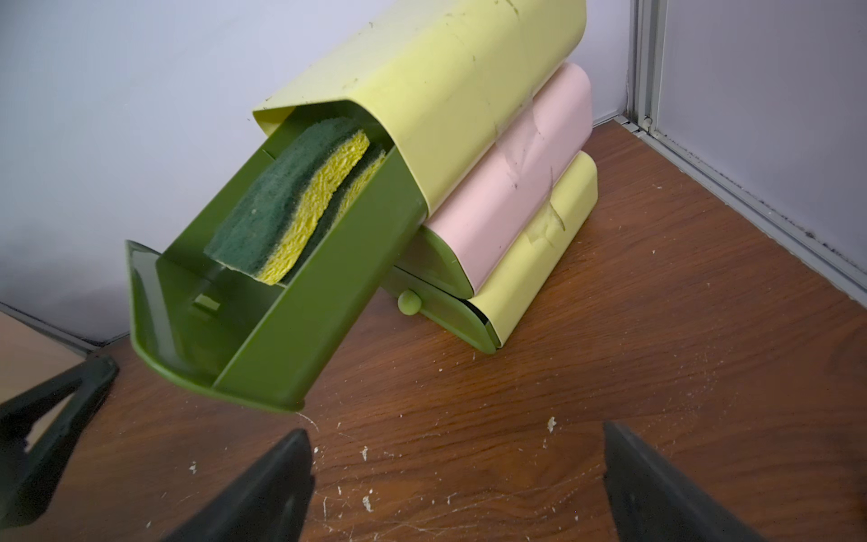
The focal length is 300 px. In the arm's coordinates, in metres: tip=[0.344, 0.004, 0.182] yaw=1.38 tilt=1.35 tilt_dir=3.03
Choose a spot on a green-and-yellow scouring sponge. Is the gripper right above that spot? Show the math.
Green-and-yellow scouring sponge: at (281, 206)
Where the gripper would land: below the image
Offset right in the image: about -0.089 m
Offset up in the image: about 0.124 m
Image right, in the arm's axes = (cos(yaw), sin(yaw)) = (cos(1.38), sin(1.38)) = (0.190, 0.982)
Image up, in the arm's axes = (-sin(yaw), cos(yaw)) = (-0.982, 0.190)
Move = offset right * image right + offset up * image up = -0.089 * (0.190, 0.982) + 0.124 * (-0.982, 0.190) = (-0.139, -0.064) m
Goal = tip + move = (0.344, 0.004) + (-0.139, -0.064) = (0.205, -0.060) m
Length of the move = sqrt((-0.139)^2 + (-0.064)^2) = 0.153 m
Lined up (within 0.02 m)? 0.153 >= 0.02, so no
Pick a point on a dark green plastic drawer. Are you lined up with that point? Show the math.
Dark green plastic drawer: at (300, 328)
Where the gripper would land: below the image
Offset right in the image: about -0.071 m
Offset up in the image: about 0.056 m
Image right, in the arm's axes = (cos(yaw), sin(yaw)) = (cos(1.38), sin(1.38)) = (0.190, 0.982)
Image up, in the arm's axes = (-sin(yaw), cos(yaw)) = (-0.982, 0.190)
Move = offset right * image right + offset up * image up = -0.071 * (0.190, 0.982) + 0.056 * (-0.982, 0.190) = (-0.068, -0.059) m
Goal = tip + move = (0.344, 0.004) + (-0.068, -0.059) = (0.276, -0.055) m
Length of the move = sqrt((-0.068)^2 + (-0.059)^2) = 0.090 m
Lined up (within 0.02 m)? 0.090 >= 0.02, so no
